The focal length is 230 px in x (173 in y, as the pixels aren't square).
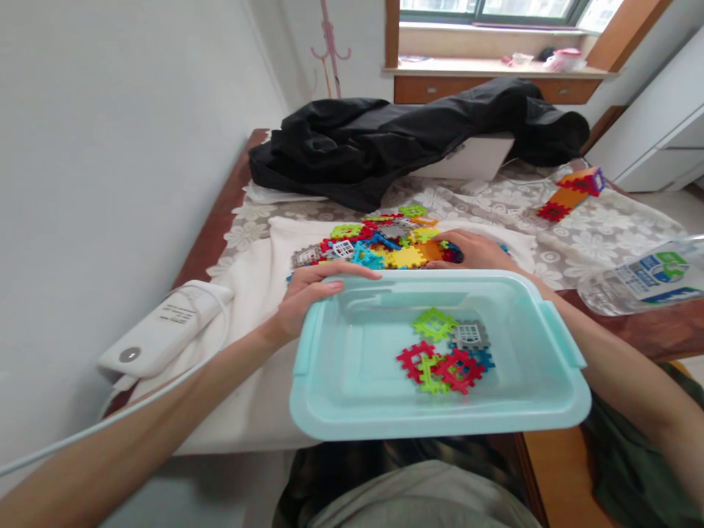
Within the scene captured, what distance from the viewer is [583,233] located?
396 mm

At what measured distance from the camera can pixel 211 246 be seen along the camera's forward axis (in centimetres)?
48.4

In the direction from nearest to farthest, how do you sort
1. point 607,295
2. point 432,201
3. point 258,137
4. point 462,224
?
1. point 607,295
2. point 462,224
3. point 432,201
4. point 258,137

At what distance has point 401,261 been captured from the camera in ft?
1.151

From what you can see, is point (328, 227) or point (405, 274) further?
point (328, 227)

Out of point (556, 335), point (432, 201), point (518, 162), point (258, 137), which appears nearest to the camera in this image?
point (556, 335)

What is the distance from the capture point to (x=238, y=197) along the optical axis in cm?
58.3

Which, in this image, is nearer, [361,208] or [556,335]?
[556,335]

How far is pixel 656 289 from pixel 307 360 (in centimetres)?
40.4

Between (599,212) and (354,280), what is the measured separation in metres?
0.620

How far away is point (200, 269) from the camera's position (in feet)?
1.484

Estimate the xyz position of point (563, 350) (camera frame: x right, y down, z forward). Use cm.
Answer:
(18.9, 10.5, 17.8)

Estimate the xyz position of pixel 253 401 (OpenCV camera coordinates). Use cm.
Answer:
(-11.0, 21.2, 30.4)

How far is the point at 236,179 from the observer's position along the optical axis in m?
0.620

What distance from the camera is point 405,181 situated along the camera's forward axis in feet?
1.780

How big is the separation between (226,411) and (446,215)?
1.724 feet

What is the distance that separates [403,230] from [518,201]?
33.0 cm

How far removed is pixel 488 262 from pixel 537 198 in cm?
37.2

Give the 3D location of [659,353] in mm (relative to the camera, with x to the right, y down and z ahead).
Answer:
(443, 175, 257)

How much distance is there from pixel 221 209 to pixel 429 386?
1.918 ft

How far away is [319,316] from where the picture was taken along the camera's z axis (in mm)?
239

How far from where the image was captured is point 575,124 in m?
0.408

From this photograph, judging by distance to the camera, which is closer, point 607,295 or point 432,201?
point 607,295
